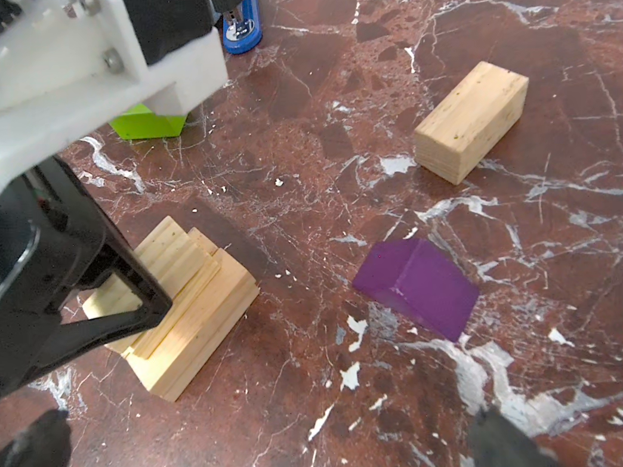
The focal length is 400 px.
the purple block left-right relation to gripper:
Right
